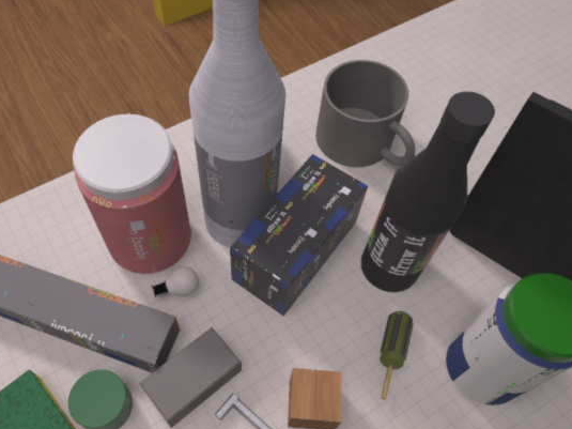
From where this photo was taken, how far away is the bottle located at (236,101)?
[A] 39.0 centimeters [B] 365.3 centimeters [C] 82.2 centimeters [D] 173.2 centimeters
[A] 39.0 centimeters
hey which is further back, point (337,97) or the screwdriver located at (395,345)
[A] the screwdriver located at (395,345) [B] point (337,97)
[B] point (337,97)
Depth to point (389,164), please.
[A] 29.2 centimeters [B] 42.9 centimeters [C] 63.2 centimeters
[C] 63.2 centimeters
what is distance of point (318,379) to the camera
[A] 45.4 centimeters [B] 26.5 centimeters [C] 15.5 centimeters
[A] 45.4 centimeters
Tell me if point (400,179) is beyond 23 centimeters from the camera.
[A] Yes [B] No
[A] Yes
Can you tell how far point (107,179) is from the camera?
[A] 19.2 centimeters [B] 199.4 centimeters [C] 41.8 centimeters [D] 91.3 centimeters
[C] 41.8 centimeters
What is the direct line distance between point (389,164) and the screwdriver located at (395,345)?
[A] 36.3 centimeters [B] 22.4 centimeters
[B] 22.4 centimeters
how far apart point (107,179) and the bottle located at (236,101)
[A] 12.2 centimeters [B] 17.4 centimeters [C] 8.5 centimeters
[A] 12.2 centimeters
